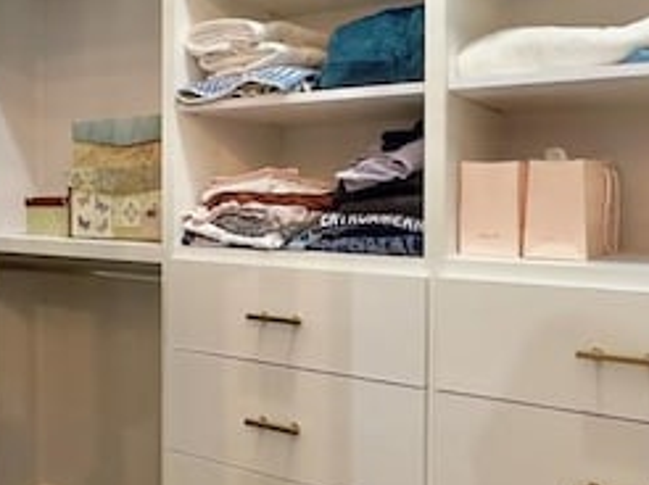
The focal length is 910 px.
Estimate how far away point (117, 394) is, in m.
2.366
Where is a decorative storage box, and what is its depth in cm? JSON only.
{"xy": [117, 177], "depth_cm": 195.8}
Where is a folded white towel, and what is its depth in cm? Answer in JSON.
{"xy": [568, 46], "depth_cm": 140.7}
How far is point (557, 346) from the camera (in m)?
1.355
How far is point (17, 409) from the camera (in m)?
2.469
